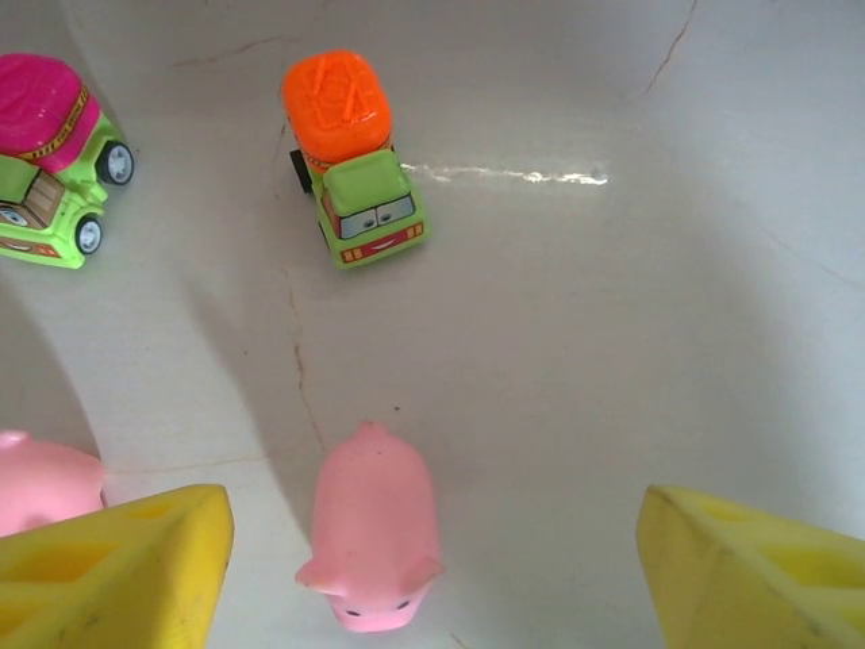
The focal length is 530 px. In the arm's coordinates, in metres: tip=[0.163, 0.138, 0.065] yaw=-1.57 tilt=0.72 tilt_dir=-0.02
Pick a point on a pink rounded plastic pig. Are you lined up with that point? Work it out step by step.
Pink rounded plastic pig: at (373, 564)
Spot straight below the gripper: (432, 501)
Offset right in the picture: about -0.013 m
Offset up in the picture: about -0.013 m
Picture right, in the arm's axes = (cos(yaw), sin(yaw)) = (cos(-1.57), sin(-1.57)) = (0.001, -1.000)
Picture up, in the arm's axes = (-sin(yaw), cos(yaw)) = (1.000, 0.001)
Move = offset right * picture right + offset up * picture up = -0.013 * (0.001, -1.000) + (-0.013) * (1.000, 0.001) = (-0.013, 0.013) m
New position = tip + move = (0.163, 0.138) + (-0.013, 0.013) = (0.150, 0.151) m
Distance to move = sqrt((-0.013)^2 + 0.013^2) = 0.018 m
Lined up (within 0.02 m)? 0.018 < 0.02, so yes
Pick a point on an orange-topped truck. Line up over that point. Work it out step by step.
Orange-topped truck: at (371, 210)
Spot straight below the gripper: (432, 501)
Offset right in the picture: about -0.017 m
Offset up in the picture: about 0.072 m
Picture right, in the arm's axes = (cos(yaw), sin(yaw)) = (cos(-1.57), sin(-1.57)) = (0.001, -1.000)
Picture up, in the arm's axes = (-sin(yaw), cos(yaw)) = (1.000, 0.001)
Move = offset right * picture right + offset up * picture up = -0.017 * (0.001, -1.000) + 0.072 * (1.000, 0.001) = (0.072, 0.017) m
New position = tip + move = (0.163, 0.138) + (0.072, 0.017) = (0.235, 0.155) m
Distance to move = sqrt(0.072^2 + 0.017^2) = 0.074 m
Lined up before moving (within 0.02 m)? 0.074 >= 0.02, so no
